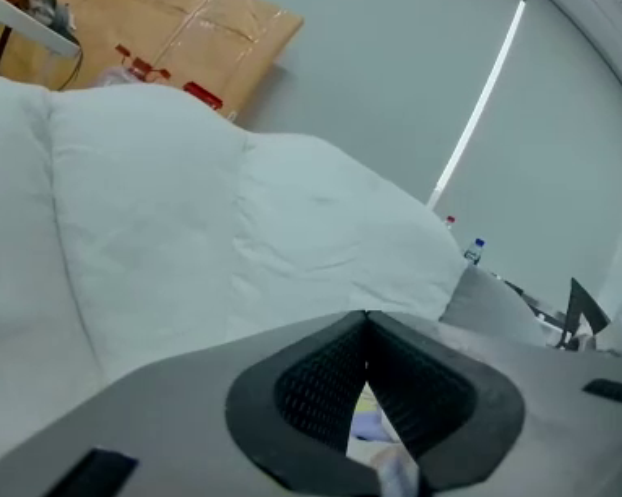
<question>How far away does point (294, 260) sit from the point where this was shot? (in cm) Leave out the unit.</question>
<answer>33</answer>
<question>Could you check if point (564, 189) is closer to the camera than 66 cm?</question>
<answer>no</answer>
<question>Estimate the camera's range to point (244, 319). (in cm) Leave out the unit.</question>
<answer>31</answer>
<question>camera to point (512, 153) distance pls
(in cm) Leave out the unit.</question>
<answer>104</answer>
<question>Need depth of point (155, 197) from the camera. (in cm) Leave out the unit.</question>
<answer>24</answer>
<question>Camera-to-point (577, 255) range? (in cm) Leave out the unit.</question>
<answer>119</answer>
